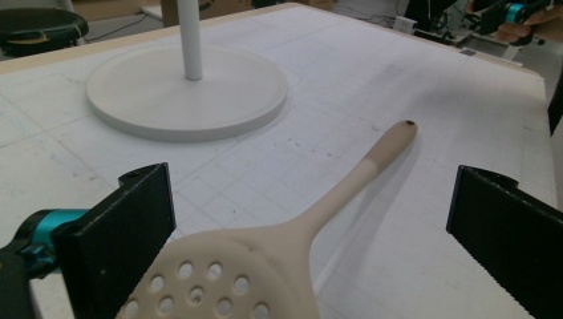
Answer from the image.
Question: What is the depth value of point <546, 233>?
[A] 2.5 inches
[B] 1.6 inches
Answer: [A]

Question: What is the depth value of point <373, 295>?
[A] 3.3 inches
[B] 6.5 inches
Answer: [B]

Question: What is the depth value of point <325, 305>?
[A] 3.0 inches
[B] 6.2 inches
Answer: [B]

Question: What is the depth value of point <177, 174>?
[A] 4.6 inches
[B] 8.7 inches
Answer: [B]

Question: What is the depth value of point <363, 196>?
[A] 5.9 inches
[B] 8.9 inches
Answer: [B]

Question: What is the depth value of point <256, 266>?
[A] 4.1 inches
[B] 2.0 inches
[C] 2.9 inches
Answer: [A]

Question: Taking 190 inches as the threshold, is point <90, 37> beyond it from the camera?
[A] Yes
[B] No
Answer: [B]

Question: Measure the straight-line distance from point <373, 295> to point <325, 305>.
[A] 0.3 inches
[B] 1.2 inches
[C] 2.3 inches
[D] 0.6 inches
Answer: [B]

